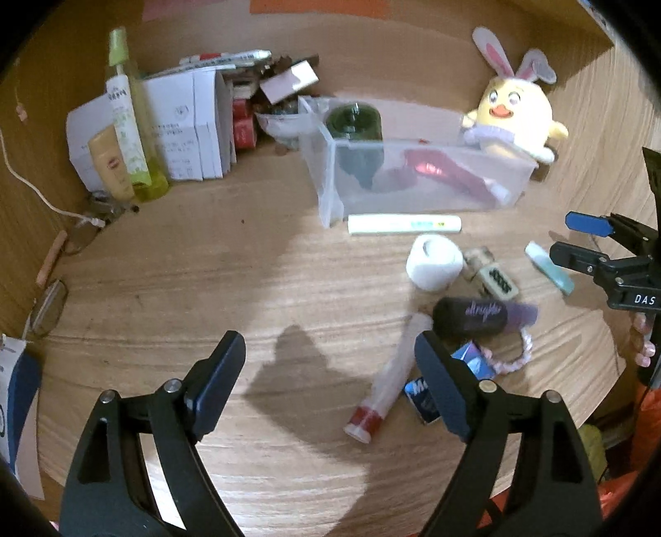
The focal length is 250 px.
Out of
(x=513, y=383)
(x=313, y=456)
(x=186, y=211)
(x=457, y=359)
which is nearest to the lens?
(x=457, y=359)

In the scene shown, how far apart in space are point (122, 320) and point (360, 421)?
0.589ft

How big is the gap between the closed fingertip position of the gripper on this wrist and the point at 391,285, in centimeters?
6.8

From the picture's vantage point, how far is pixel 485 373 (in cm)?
11.4

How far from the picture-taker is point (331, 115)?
0.172m

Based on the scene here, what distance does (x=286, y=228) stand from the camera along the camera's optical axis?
0.212 metres

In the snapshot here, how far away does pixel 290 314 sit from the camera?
0.159 m

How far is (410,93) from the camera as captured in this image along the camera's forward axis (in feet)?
1.161

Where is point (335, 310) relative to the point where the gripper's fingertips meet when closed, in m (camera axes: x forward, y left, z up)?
(0.032, -0.004, 0.007)

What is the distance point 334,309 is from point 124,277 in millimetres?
183

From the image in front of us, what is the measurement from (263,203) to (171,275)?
0.110 m

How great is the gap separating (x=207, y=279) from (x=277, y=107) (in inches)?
9.63

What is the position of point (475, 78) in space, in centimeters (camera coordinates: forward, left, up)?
(32.3, -27.7, 36.0)

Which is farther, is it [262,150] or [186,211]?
[262,150]

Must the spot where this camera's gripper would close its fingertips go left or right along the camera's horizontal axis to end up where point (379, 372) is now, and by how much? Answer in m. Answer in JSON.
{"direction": "right", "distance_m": 0.029}

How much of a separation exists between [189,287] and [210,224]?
0.070m

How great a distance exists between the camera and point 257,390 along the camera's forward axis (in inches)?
4.93

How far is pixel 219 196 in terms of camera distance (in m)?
0.243

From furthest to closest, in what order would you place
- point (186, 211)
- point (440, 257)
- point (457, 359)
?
point (186, 211), point (440, 257), point (457, 359)

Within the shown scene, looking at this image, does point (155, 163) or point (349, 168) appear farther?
point (155, 163)

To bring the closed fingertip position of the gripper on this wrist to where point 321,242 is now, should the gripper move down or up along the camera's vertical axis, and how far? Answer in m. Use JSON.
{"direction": "up", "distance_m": 0.054}

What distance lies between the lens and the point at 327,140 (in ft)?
0.520

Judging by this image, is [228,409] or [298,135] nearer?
[228,409]

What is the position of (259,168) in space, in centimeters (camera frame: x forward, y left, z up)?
(28.3, 8.6, 12.0)

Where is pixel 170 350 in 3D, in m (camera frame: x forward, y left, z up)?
(0.134, 0.103, -0.054)

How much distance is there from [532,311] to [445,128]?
305mm

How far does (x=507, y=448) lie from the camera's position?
0.096 m
